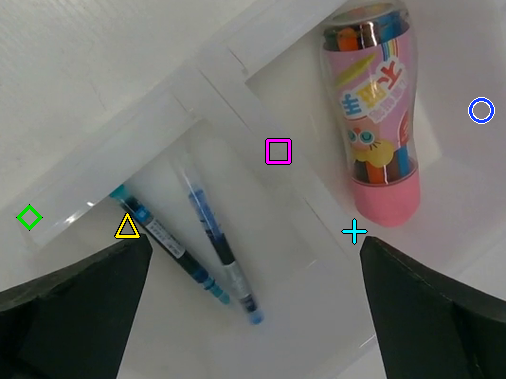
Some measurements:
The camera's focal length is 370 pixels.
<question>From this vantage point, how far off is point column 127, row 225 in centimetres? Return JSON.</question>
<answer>{"estimate_cm": 22.0}</answer>
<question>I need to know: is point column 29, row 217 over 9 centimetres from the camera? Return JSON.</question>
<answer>{"estimate": true}</answer>
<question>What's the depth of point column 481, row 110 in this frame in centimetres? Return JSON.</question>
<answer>{"estimate_cm": 20.3}</answer>
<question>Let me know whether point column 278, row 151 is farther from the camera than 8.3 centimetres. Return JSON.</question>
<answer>{"estimate": true}</answer>
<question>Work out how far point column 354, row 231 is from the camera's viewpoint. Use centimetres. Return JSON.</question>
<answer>{"estimate_cm": 17.6}</answer>
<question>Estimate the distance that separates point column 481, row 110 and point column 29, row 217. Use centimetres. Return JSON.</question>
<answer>{"estimate_cm": 23.8}</answer>
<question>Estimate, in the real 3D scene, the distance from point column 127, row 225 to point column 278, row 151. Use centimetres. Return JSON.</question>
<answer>{"estimate_cm": 11.4}</answer>
